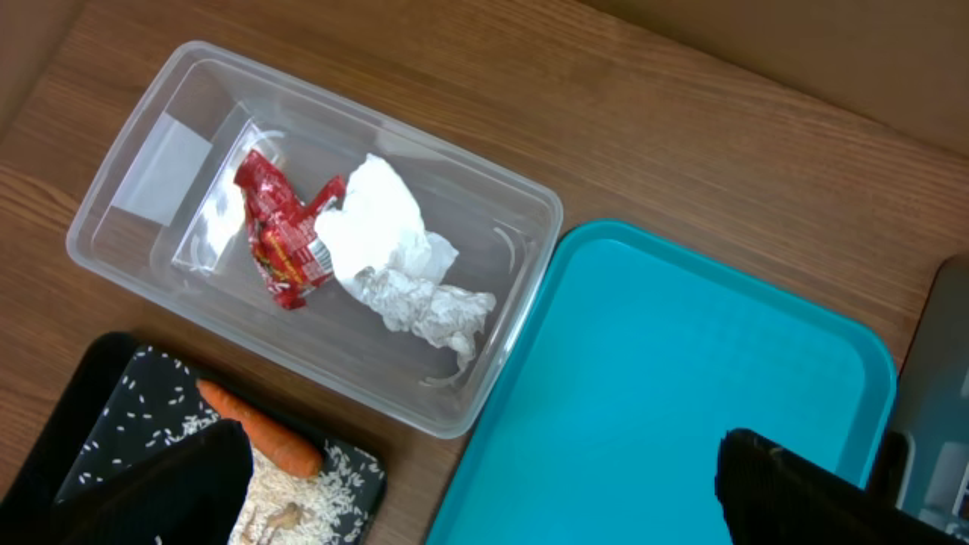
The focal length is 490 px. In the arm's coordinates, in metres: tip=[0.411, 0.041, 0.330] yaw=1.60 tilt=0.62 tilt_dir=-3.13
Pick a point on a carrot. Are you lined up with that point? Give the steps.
Carrot: pixel (288, 448)
Where the gripper would land if lowered straight down: (480, 377)
Error right in the image: about -0.156 m
Error up in the image: about -0.059 m
Image right, in the arm's axes = (cos(yaw), sin(yaw)) = (cos(1.60), sin(1.60)) = (-0.029, 1.000)
Image up, in the arm's axes = (-sin(yaw), cos(yaw)) = (-1.000, -0.029)
Move = error right * image right + error up * image up = -0.156 * (-0.029, 1.000) + (-0.059) * (-1.000, -0.029) = (0.064, -0.154) m
Goal = tip + move = (0.411, 0.041) + (0.064, -0.154) = (0.475, -0.113) m
Distance to move = sqrt(0.064^2 + (-0.154)^2) = 0.167 m
Lined up (within 0.02 m)? 0.167 >= 0.02, so no
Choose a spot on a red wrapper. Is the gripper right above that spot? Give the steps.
Red wrapper: pixel (291, 255)
Where the gripper would land if lowered straight down: (480, 377)
Error right in the image: about -0.158 m
Error up in the image: about 0.098 m
Image right, in the arm's axes = (cos(yaw), sin(yaw)) = (cos(1.60), sin(1.60)) = (-0.029, 1.000)
Image up, in the arm's axes = (-sin(yaw), cos(yaw)) = (-1.000, -0.029)
Move = error right * image right + error up * image up = -0.158 * (-0.029, 1.000) + 0.098 * (-1.000, -0.029) = (-0.093, -0.161) m
Goal = tip + move = (0.411, 0.041) + (-0.093, -0.161) = (0.318, -0.120) m
Distance to move = sqrt((-0.093)^2 + (-0.161)^2) = 0.186 m
Lined up (within 0.02 m)? 0.186 >= 0.02, so no
